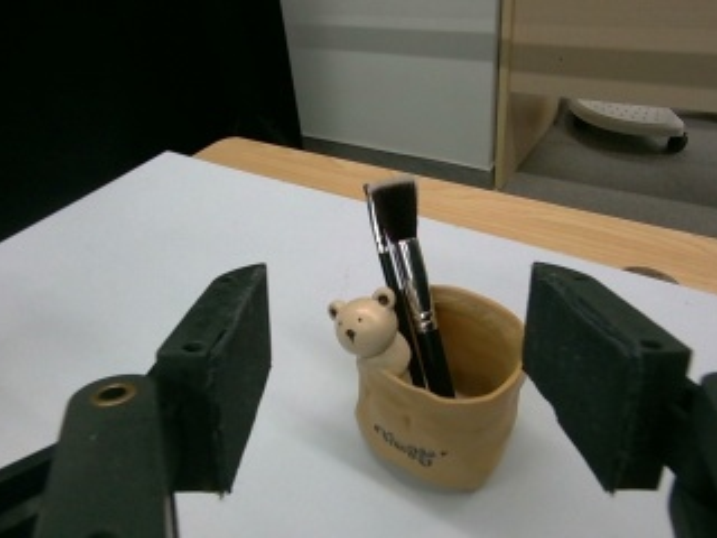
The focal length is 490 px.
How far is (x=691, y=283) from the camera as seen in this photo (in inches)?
14.08

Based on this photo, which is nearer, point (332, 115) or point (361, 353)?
point (361, 353)

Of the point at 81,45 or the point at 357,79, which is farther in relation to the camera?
the point at 357,79

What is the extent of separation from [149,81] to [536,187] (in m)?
1.225

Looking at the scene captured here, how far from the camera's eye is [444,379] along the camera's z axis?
0.798 feet

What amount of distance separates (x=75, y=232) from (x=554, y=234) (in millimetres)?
463

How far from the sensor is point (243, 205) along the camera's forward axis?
0.493 metres

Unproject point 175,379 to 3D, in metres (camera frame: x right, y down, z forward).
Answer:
(-0.026, 0.016, 0.068)

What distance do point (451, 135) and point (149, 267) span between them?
50.99 inches

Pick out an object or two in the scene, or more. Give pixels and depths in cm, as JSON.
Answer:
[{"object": "black make-up brush", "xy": [404, 270], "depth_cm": 24.0}]

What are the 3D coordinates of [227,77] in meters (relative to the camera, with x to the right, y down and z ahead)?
(-0.412, -0.603, 1.526)

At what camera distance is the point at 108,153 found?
133.4 centimetres

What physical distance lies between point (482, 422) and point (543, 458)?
7.2cm

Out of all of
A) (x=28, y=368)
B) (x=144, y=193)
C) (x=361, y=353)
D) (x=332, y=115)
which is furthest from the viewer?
(x=332, y=115)

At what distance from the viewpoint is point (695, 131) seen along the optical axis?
68.20 inches

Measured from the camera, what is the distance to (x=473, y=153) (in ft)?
5.077

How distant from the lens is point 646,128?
63.15 inches

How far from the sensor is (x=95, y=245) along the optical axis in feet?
1.530
